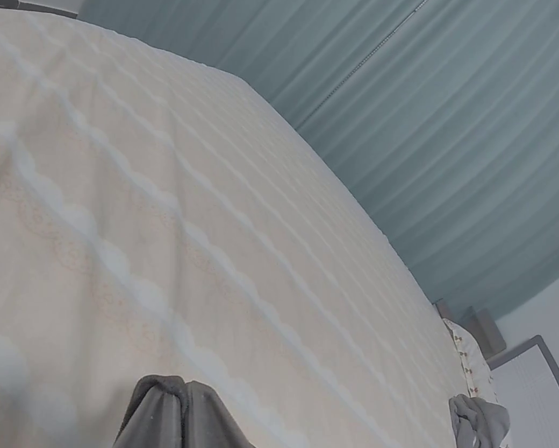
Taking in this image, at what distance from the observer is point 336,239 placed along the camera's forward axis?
1.708 ft

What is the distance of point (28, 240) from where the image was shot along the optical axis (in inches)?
3.72

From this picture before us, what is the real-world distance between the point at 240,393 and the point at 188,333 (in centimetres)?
4.9

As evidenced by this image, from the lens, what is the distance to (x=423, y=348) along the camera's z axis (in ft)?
2.079

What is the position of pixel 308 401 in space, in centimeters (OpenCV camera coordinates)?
(3.0, 13.2, 19.5)

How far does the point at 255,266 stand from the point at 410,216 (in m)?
1.498

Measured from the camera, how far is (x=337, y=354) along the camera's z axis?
273 mm

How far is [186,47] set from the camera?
1.469m

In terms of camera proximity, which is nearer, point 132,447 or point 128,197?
point 132,447

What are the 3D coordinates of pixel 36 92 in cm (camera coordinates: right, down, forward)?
(-18.4, -11.5, 15.6)

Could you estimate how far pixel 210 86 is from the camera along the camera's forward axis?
61.5 centimetres

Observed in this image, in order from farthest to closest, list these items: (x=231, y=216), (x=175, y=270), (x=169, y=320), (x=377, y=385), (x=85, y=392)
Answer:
(x=377, y=385) → (x=231, y=216) → (x=175, y=270) → (x=169, y=320) → (x=85, y=392)

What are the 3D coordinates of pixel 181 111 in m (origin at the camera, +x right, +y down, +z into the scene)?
(-0.128, -0.160, 0.360)

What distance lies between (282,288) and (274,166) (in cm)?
30.8

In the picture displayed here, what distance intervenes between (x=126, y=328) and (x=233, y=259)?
0.390 feet

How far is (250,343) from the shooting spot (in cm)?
18.1

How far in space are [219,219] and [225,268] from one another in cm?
5.4

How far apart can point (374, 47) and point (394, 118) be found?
0.363 meters

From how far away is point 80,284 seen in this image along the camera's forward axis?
0.347 feet

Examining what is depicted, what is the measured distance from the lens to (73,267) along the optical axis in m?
0.107

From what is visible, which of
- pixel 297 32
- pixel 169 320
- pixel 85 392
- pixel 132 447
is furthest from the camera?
pixel 297 32

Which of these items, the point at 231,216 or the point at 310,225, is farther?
the point at 310,225
